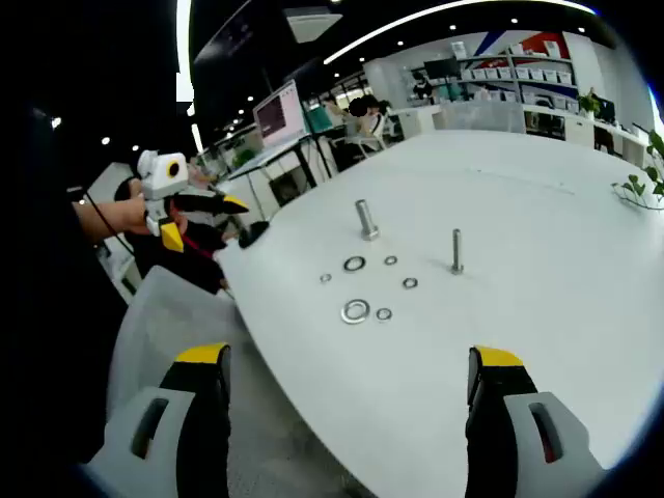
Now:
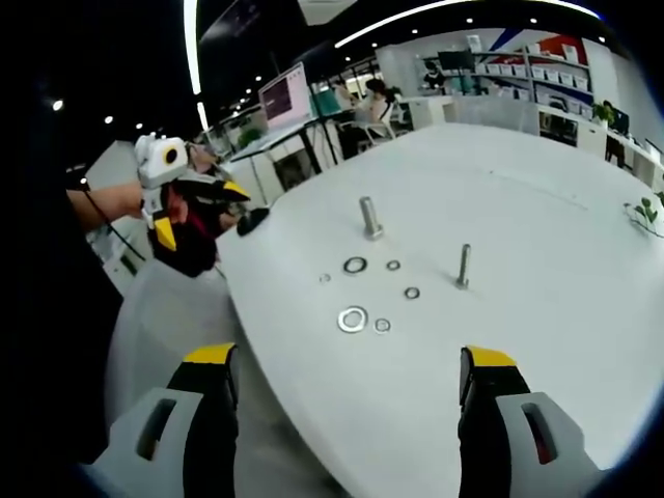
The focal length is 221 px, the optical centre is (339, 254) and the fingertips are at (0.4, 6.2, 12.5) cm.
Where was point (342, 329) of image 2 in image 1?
[345, 321]
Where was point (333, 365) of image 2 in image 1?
[338, 356]
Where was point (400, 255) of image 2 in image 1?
[397, 251]
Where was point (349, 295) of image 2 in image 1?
[350, 290]
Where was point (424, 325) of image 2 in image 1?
[424, 311]
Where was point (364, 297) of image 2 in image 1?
[365, 290]
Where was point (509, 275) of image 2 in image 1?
[503, 258]
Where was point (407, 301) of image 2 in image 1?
[405, 290]
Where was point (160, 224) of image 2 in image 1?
[166, 228]
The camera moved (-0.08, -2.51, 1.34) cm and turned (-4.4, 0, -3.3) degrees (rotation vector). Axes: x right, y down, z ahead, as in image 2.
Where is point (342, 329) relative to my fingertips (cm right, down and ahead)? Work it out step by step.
Match in image 1: (345, 321)
Lens distortion: small
With the camera's turn undone = (345, 321) rotated by (4.4, 0, 3.3) degrees = (342, 303)
Parallax in y = 303 − 329 = -26 px
Pixels from centre = 303 − 254 = 49 px
Depth = (focal length × move down − pixels from centre × move ahead) / parallax = (221 × (-2.51) − 49 × 1.34) / (-26) = (-554.71 − 65.66) / (-26) = -620.37 / (-26) = 23.9 cm
Right of the camera ≈ 0.4 cm
Down from the camera ≈ 8.4 cm
Offset = (right, down, depth) − fingertips = (0.4, 8.4, 23.9) − (0.4, 6.2, 12.5) = (0.0, 2.2, 11.4) cm
Between the fingers? no
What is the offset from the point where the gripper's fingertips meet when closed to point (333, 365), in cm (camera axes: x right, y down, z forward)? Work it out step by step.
Match in image 1: (338, 356)
Lens distortion: too large to triangulate
Depth by eye ≈ 20.4 cm
Right of the camera ≈ -0.6 cm
Down from the camera ≈ 11.3 cm
Offset = (right, down, depth) − fingertips = (-0.6, 11.3, 20.4) − (0.4, 6.2, 12.5) = (-1.0, 5.1, 7.9) cm
Between the fingers? no
